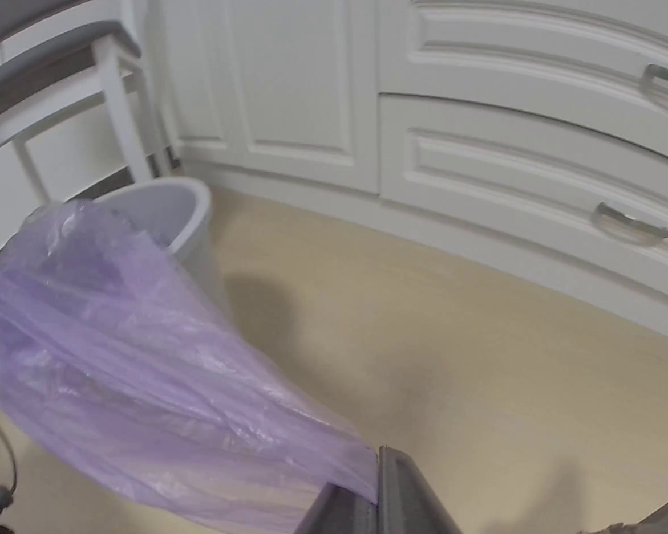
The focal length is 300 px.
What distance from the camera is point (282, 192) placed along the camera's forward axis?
2.353 ft

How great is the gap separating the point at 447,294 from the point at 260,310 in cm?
29.4

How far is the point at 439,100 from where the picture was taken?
37.2cm

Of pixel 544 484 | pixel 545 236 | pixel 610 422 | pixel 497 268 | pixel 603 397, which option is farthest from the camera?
pixel 497 268

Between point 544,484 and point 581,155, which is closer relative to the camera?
point 544,484

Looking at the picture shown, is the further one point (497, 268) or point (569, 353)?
point (497, 268)

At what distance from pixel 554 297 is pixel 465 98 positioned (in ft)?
1.11

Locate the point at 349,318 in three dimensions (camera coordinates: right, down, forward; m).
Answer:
(0.022, 0.075, 0.423)

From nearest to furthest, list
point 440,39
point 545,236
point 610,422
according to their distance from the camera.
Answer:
point 610,422 → point 440,39 → point 545,236

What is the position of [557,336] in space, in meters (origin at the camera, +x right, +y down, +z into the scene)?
(0.321, 0.095, 0.345)

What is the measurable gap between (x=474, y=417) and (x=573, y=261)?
291mm

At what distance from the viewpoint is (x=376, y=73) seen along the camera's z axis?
40.6cm

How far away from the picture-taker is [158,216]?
0.29 meters

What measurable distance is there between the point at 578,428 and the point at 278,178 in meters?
0.73

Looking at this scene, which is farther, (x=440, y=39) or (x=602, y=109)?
(x=440, y=39)

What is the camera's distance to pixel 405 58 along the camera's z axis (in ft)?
1.20

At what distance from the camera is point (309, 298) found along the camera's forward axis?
46.6 cm

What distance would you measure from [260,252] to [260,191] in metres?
0.26

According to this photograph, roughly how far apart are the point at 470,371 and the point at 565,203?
0.27 m

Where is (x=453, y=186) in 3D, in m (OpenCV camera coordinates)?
(0.184, -0.130, 0.435)

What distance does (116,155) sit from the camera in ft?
3.11

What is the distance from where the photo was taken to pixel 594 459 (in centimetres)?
20.6

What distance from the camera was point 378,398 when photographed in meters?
0.32
